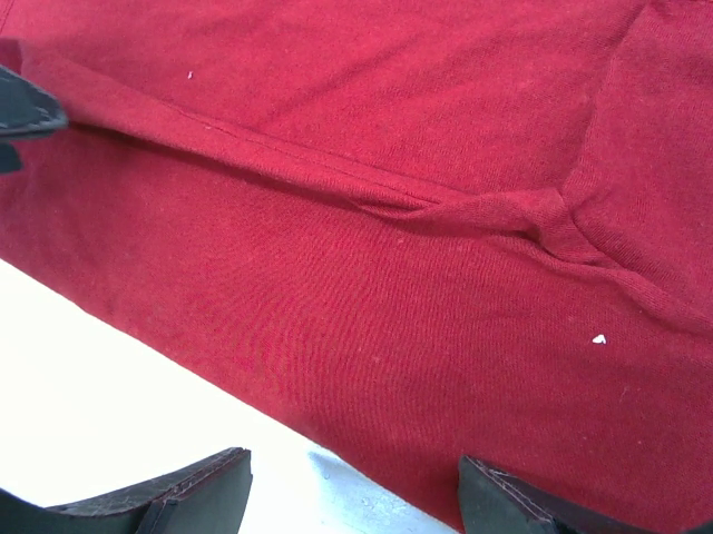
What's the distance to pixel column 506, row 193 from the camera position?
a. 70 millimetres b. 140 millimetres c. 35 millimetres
b

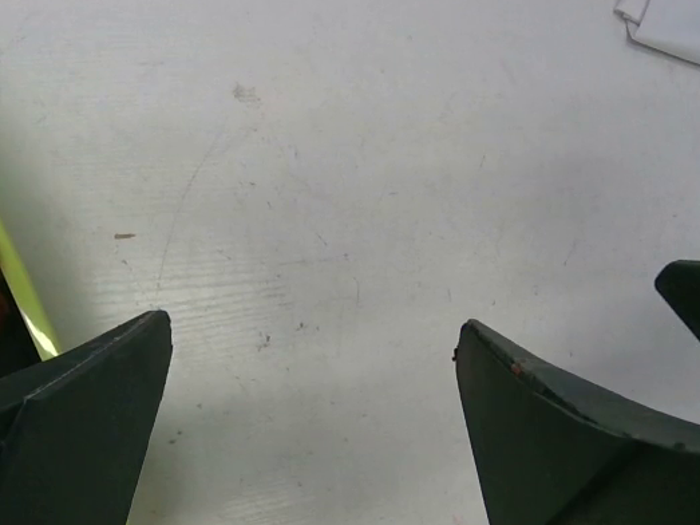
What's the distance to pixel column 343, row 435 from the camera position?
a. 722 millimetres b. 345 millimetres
b

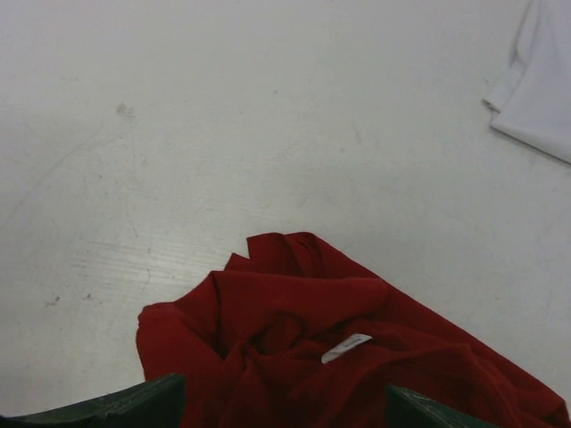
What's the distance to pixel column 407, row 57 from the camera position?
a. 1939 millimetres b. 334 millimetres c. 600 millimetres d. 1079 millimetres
b

